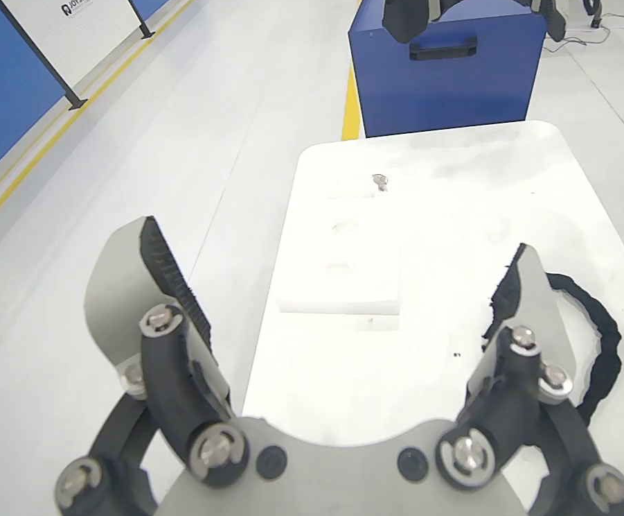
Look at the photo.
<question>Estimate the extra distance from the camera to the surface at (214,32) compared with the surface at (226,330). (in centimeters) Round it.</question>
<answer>195 centimeters</answer>
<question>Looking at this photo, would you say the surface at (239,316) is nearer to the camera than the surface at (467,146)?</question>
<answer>no</answer>
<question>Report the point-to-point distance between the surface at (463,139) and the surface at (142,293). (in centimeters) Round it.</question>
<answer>78 centimeters</answer>
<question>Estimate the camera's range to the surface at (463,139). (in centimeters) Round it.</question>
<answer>71 centimeters</answer>
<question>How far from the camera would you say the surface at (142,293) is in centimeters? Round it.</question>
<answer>9 centimeters</answer>
